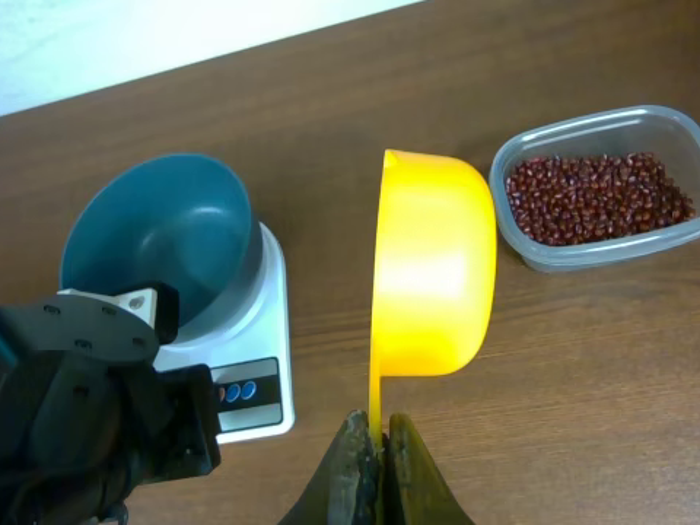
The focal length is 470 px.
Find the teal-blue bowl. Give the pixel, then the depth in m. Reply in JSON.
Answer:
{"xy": [153, 232], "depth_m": 0.464}

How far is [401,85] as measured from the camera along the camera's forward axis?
532 mm

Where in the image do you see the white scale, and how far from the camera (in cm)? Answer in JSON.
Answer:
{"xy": [269, 315], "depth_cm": 42.6}

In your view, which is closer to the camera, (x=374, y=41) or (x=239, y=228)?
(x=239, y=228)

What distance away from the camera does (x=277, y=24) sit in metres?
0.600

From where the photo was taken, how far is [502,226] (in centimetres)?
35.1

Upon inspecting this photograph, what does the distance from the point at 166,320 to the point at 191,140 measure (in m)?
0.323

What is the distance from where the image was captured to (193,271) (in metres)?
0.452

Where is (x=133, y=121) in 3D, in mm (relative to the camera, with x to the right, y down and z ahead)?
(-276, -181, 625)

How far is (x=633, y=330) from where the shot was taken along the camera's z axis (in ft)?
1.180

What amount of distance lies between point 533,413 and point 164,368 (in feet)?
1.038

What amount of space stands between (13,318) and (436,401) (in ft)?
0.945

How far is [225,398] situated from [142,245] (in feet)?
0.550

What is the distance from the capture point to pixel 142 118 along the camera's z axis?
0.622 metres

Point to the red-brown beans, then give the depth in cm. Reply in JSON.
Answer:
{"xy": [600, 197], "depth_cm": 36.8}

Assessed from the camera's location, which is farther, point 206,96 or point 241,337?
point 206,96

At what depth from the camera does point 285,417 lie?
0.393 m

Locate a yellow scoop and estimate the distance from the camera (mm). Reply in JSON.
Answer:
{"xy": [430, 270], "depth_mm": 100}

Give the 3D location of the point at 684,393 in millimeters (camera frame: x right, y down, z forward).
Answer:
(249, 97, 332)

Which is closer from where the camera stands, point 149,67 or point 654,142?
point 654,142

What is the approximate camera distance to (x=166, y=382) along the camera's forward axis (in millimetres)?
308
